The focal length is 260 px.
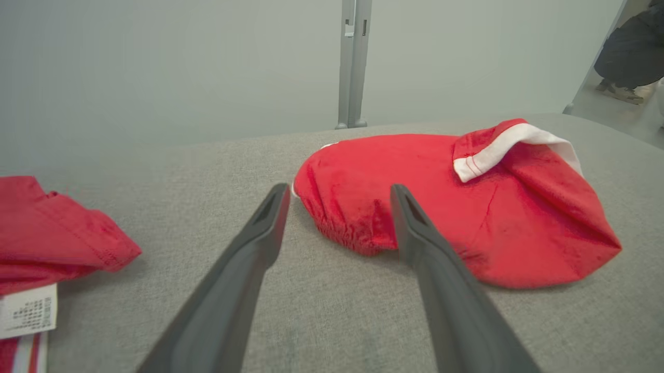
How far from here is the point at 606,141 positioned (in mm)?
423

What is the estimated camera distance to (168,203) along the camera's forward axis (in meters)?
0.245

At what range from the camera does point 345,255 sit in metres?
0.200

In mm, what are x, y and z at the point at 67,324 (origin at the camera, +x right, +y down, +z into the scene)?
(-171, 95, 150)

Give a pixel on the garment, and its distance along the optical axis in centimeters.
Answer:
(352,171), 22.0 centimeters

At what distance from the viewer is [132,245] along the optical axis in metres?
0.172

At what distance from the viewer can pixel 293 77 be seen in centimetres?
62.1

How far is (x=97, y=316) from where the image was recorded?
6.13 inches

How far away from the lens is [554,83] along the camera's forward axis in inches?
36.60

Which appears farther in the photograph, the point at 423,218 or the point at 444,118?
the point at 444,118

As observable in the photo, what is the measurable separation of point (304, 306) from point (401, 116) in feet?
2.359

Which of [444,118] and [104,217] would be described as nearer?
[104,217]

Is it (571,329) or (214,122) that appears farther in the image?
(214,122)

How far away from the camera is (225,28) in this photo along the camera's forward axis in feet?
1.706

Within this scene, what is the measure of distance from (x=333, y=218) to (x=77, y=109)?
2.137ft

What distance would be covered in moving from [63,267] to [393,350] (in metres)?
0.218

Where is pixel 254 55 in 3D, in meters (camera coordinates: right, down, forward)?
(-0.175, -0.278, 0.565)

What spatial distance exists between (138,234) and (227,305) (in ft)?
0.681
